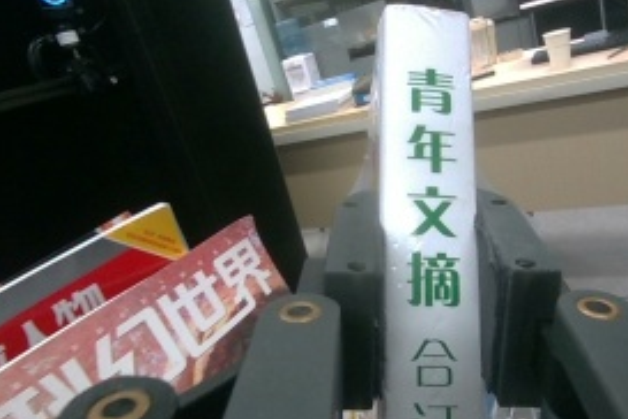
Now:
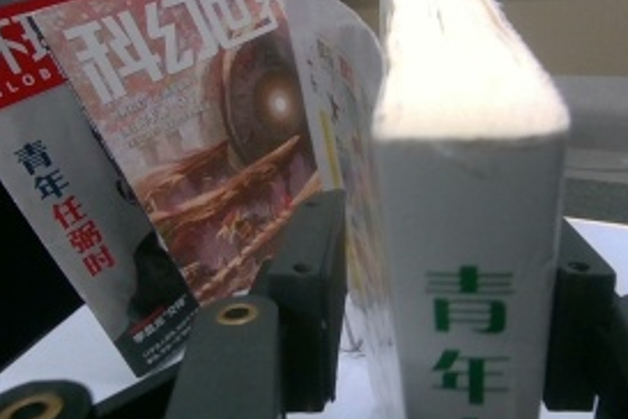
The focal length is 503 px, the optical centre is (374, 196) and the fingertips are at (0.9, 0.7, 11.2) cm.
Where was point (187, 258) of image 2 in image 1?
out of view
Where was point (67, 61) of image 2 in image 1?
out of view
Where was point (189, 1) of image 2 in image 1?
[150, 316]
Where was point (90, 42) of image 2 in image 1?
[23, 417]
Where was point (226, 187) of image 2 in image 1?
out of view
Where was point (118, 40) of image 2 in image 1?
[60, 399]
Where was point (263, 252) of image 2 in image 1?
out of view
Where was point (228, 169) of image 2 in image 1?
out of view
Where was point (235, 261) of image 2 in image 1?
out of view
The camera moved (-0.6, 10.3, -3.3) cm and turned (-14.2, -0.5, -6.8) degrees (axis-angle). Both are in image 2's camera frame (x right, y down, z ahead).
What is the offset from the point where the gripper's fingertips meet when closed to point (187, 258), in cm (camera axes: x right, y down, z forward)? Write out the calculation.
Match in image 1: out of view, so can't triangulate
Depth by eye ≈ 31.3 cm
Right of the camera = (x - centre x) * depth / focal length = (187 - 374) * 31.3 / 503 = -11.6 cm
Down from the camera = (y - centre y) * depth / focal length = (258 - 196) * 31.3 / 503 = 3.9 cm
From the fingertips = (right, down, depth) - fingertips = (-11.6, 3.9, 31.3) - (0.9, 0.7, 11.2) = (-12.5, 3.2, 20.1) cm
Between the fingers? no
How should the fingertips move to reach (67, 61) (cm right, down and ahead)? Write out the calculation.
Match in image 1: out of view, so can't triangulate
Depth by eye ≈ 25.6 cm
Right of the camera ≈ -15.8 cm
Down from the camera ≈ -7.0 cm
From the fingertips = (right, down, depth) - fingertips = (-15.8, -7.0, 25.6) - (0.9, 0.7, 11.2) = (-16.7, -7.7, 14.4) cm
Between the fingers? no
